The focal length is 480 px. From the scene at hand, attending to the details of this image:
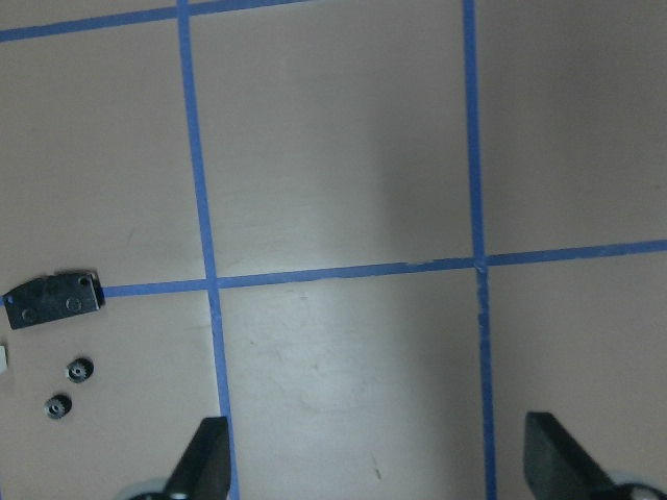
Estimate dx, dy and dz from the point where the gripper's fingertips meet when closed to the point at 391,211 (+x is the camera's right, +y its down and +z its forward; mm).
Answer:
(36, -93, 264)

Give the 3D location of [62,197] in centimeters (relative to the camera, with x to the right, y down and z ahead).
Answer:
(-25.0, -5.0, 44.1)

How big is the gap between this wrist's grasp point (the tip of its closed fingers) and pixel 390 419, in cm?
30.4

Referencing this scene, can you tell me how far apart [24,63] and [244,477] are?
16.93 inches

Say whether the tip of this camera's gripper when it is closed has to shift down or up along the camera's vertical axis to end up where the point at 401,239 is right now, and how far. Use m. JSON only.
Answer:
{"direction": "up", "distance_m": 0.069}

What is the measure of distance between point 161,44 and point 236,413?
33.9 centimetres

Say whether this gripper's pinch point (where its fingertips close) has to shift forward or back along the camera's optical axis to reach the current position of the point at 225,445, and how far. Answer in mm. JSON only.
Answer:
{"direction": "back", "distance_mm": 18}

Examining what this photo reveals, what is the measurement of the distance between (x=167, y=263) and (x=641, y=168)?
1.382 feet

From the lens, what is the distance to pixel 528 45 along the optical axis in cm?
40.1

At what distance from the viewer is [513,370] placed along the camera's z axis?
434 mm

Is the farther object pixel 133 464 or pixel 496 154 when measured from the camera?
pixel 133 464

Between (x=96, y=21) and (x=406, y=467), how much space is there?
488 mm

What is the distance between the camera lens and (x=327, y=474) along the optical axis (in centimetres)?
45.6

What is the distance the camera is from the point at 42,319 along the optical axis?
1.459ft

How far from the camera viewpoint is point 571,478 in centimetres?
11.5

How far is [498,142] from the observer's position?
1.351 ft

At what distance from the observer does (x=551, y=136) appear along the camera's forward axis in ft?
1.340

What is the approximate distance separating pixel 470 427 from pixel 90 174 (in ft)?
1.363

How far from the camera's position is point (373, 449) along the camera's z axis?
0.450m

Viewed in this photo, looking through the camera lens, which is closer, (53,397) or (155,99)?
(155,99)

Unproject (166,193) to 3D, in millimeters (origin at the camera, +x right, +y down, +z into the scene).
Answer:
(-153, -53, 435)

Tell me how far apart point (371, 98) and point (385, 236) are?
0.393ft

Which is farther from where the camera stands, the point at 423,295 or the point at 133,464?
the point at 133,464

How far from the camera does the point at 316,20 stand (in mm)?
409

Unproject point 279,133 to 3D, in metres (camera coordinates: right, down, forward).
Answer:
(-0.049, -0.103, 0.422)
